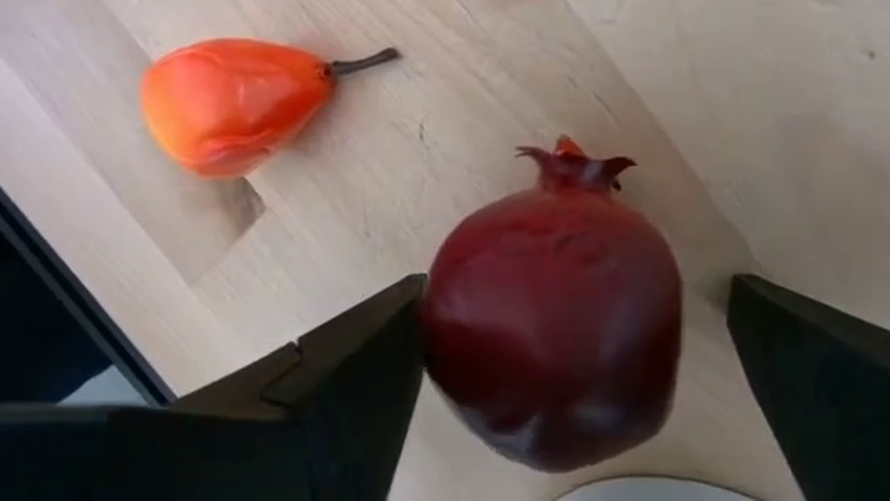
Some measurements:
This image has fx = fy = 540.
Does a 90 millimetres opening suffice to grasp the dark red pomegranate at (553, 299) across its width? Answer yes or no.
Yes.
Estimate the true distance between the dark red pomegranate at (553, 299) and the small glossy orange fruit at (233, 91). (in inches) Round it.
3 inches.
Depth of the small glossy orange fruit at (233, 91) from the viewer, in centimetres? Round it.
10 centimetres.
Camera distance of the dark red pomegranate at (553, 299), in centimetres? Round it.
8 centimetres.
